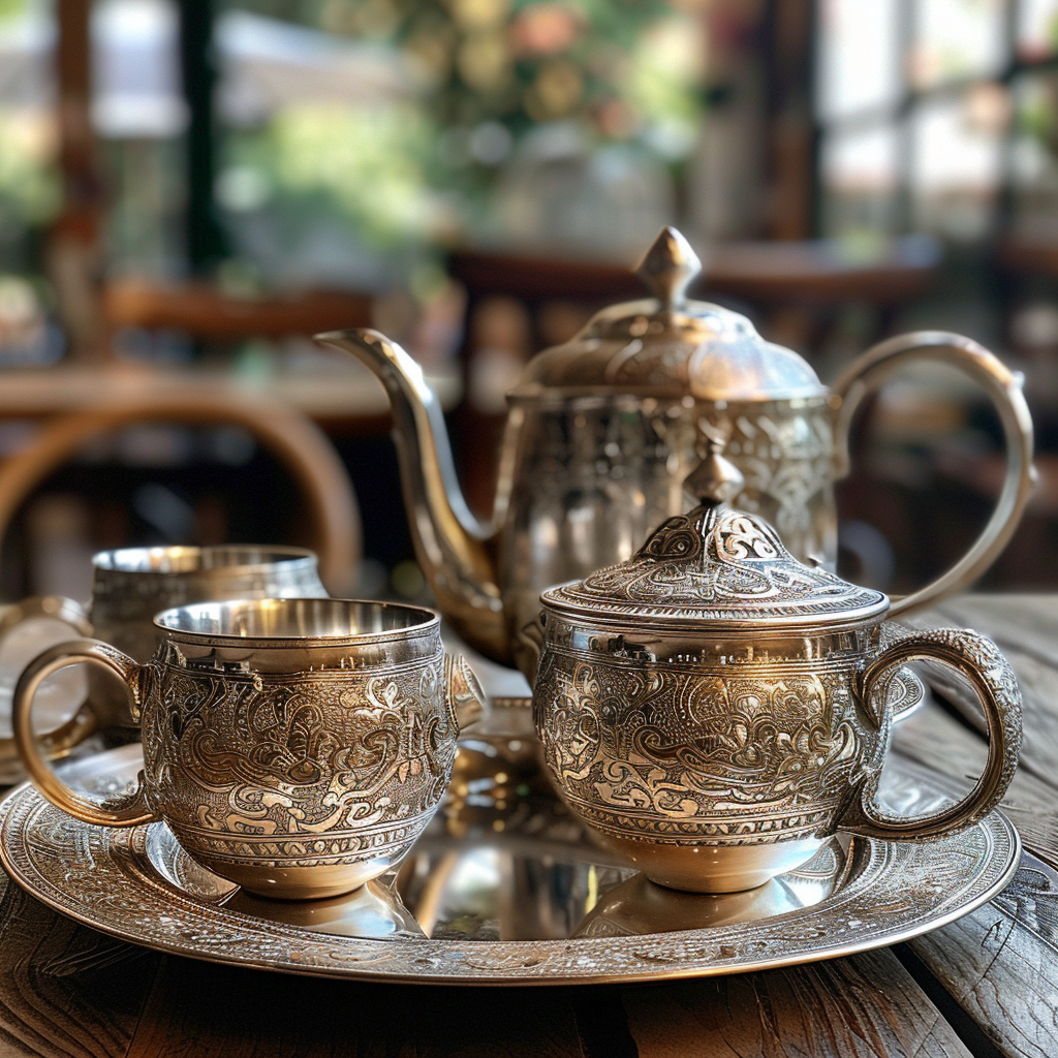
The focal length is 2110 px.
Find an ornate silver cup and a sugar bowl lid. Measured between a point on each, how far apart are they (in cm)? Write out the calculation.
Ornate silver cup: at (280, 736), depth ≈ 53.7 cm
Sugar bowl lid: at (715, 576), depth ≈ 56.1 cm
Offset in the image plane ≈ 12.0 cm
Depth offset = 56.1 - 53.7 = 2.4 cm
Straight-line distance = √(offset in the image plane² + depth offset²) = √(12.0² + 2.4²) = 12.2 cm
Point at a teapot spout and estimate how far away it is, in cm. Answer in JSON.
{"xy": [436, 497], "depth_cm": 77.1}
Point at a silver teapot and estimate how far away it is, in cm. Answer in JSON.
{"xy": [646, 449], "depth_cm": 71.9}
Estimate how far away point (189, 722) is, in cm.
54.4
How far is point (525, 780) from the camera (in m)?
0.71
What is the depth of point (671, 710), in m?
0.54
